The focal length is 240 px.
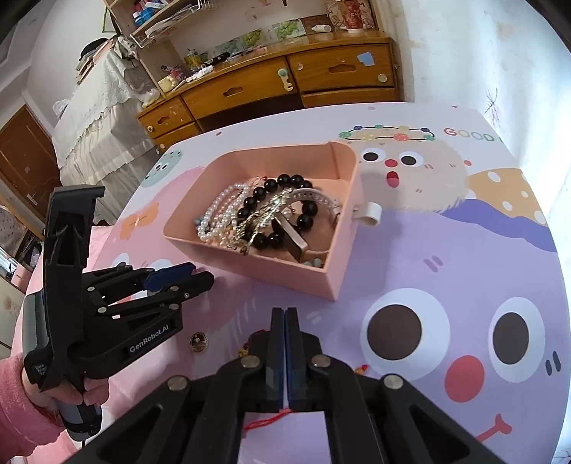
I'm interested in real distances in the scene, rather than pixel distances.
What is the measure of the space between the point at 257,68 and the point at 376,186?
0.734 metres

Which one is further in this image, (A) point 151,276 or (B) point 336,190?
(B) point 336,190

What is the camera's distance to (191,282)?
18.5 centimetres

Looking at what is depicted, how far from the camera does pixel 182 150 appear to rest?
0.458 metres

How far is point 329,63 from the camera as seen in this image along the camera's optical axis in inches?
24.15

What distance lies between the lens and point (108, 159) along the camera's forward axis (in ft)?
3.599

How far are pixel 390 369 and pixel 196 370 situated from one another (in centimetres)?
15.6

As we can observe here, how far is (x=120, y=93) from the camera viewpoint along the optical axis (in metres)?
0.897

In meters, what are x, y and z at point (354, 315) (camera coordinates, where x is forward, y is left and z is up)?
(0.157, -0.050, -0.060)

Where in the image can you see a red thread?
(267, 421)

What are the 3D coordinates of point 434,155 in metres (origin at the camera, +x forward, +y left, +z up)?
(0.225, -0.175, 0.094)

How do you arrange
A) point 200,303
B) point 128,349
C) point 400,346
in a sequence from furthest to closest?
point 200,303, point 400,346, point 128,349

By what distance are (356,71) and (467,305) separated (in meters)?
0.761

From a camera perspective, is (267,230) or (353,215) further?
(267,230)

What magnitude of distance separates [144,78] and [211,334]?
1474 mm

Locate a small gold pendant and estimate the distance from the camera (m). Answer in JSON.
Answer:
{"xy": [198, 341], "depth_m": 0.181}

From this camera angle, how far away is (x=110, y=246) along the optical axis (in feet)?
1.124

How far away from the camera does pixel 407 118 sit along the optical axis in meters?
0.285

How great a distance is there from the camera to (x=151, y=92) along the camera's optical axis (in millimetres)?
886
